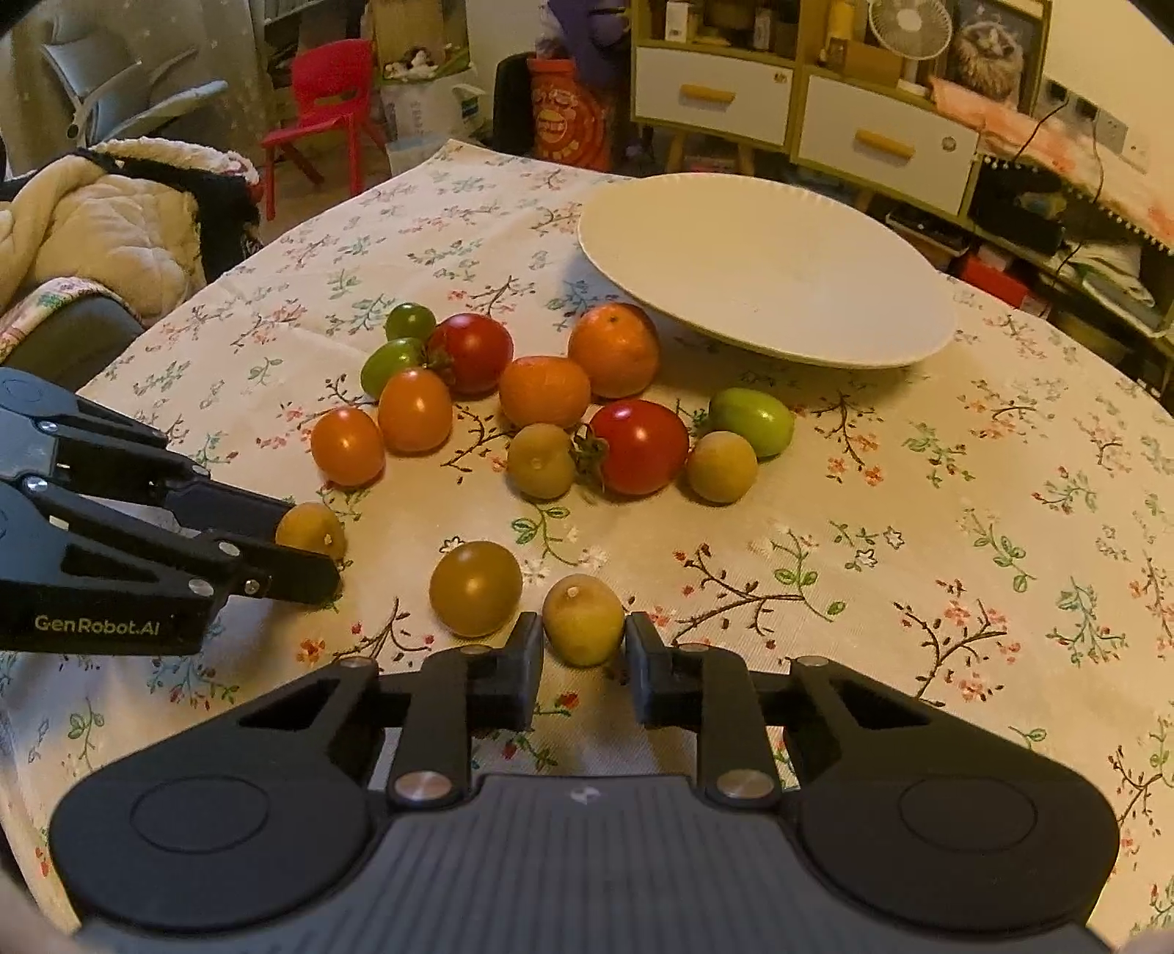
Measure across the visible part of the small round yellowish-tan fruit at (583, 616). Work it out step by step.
Actual size ≈ 2.6 cm
Edge pixels: (570, 574), (599, 665)
Size in pixels = √((599 - 570)² + (665 - 574)²) = 96 px
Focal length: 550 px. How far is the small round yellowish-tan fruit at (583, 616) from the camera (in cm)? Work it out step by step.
Depth = focal length · actual size / size in pixels = 550 · 2.6 / 96 = 14.9 cm
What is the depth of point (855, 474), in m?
0.209
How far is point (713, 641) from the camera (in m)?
0.167
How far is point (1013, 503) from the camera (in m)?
0.195
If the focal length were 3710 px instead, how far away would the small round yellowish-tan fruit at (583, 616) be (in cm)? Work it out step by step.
Depth = focal length · actual size / size in pixels = 3710 · 2.6 / 96 = 100.5 cm
